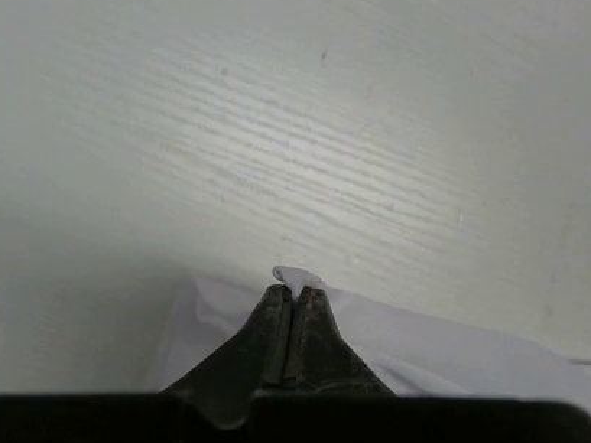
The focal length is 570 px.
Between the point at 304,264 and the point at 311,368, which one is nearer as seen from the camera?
the point at 311,368

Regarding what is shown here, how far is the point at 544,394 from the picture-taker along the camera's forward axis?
0.268 metres

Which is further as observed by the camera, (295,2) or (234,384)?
(295,2)

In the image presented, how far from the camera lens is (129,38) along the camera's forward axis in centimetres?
23.7

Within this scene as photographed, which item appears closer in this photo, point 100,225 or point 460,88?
point 100,225

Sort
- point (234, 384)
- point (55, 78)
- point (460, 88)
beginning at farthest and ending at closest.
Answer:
point (460, 88) > point (55, 78) > point (234, 384)

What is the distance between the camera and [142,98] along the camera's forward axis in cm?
23.8

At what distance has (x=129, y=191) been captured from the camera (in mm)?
238

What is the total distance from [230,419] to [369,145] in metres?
0.199

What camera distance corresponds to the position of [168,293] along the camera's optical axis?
0.788 feet

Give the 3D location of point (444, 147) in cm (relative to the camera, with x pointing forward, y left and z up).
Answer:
(25.9, -6.8, 3.4)

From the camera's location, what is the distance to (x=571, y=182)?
269 millimetres

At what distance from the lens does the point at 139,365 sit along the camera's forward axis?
0.782 feet

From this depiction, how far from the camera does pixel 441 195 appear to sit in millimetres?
258

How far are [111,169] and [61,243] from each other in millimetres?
36

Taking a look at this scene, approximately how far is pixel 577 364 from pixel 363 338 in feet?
0.364

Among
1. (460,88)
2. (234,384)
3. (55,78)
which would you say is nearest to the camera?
(234,384)

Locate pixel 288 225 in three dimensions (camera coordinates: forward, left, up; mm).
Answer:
(248, 3, -2)

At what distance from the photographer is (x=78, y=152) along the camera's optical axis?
234 mm

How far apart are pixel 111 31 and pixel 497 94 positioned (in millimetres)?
172

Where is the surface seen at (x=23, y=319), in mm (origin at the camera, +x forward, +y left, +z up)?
(232, 110, -40)

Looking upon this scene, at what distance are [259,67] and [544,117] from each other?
0.448ft

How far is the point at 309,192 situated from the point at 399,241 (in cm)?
4.7
